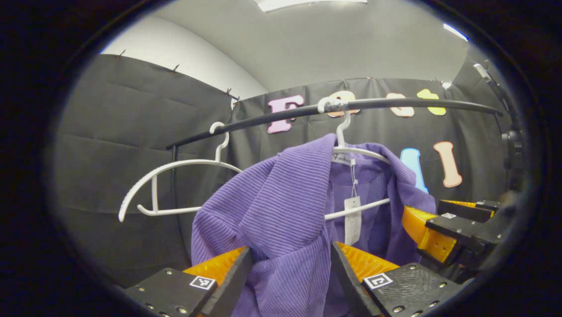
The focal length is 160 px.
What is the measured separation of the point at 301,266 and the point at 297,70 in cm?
279.7

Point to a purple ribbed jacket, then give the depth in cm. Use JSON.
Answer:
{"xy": [276, 217], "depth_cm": 14.8}

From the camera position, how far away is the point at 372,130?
2.709 ft

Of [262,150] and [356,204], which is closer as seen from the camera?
[356,204]

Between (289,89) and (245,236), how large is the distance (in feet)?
4.231

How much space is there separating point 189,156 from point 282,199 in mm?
1000

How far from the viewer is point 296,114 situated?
10.63 inches

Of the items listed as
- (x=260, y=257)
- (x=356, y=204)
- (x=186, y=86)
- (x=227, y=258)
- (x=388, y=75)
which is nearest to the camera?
(x=227, y=258)

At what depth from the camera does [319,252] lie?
143mm

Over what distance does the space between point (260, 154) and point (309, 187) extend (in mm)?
926

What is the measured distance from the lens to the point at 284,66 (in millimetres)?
2177

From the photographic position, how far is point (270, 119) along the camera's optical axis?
0.286 metres

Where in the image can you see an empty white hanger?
(167, 183)

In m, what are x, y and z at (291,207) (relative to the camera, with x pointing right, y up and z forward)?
(0.010, -0.056, 0.153)

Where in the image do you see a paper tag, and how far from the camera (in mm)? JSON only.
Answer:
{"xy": [351, 217], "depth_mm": 220}

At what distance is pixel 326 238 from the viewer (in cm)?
15.2

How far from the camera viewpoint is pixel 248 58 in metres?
1.972

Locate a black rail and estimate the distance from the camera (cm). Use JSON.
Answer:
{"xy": [391, 103], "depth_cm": 20.4}

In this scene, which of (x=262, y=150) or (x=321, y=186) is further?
(x=262, y=150)

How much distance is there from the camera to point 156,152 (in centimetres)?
74.8

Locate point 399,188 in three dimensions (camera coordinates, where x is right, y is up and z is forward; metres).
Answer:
(0.200, -0.055, 0.210)
